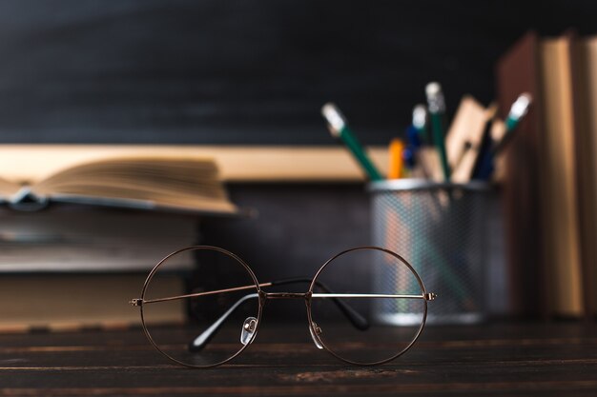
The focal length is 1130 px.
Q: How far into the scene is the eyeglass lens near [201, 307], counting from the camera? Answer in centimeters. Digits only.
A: 53.1
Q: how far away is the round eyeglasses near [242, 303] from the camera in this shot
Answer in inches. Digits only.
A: 20.1
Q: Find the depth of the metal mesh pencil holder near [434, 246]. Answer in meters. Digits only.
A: 0.696
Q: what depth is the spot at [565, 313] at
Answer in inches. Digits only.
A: 27.8
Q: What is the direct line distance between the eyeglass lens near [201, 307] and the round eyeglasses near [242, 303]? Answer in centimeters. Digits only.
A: 2.9
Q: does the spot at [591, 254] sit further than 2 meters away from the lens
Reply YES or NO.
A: NO
